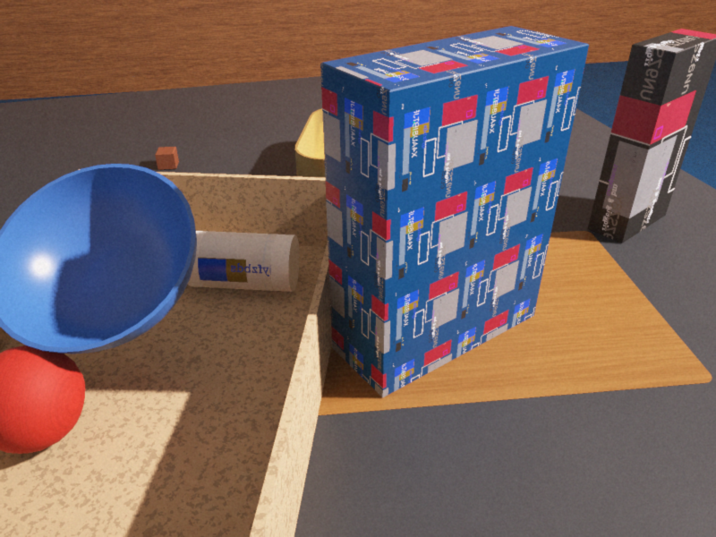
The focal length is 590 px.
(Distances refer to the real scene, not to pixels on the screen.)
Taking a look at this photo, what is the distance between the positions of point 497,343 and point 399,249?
0.156 m

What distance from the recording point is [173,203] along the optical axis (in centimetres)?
42.0

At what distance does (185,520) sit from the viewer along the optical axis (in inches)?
13.37

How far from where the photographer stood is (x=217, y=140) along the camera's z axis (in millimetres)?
824

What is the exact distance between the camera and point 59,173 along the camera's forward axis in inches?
29.04

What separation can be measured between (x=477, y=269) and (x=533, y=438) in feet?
0.389

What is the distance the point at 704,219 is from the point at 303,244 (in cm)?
42.5

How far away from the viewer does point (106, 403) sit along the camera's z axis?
41.5 centimetres

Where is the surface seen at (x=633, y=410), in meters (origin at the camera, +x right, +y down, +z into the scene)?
(0.190, 0.098, 0.410)

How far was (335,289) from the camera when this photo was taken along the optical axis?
0.425 m

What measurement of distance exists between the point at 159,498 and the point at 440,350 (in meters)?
0.211

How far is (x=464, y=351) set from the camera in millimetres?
457

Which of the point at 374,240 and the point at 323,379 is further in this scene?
the point at 323,379

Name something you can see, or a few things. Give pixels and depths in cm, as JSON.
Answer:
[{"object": "cube", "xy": [166, 157], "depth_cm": 73.4}, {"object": "box", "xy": [442, 192], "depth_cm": 35.7}, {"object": "bottle", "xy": [246, 261], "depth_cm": 49.3}]

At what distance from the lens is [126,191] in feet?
1.424

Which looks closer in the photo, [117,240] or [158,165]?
[117,240]

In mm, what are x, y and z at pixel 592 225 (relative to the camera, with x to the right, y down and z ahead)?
(240, -44, 609)

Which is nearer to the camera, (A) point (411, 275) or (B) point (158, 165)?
(A) point (411, 275)
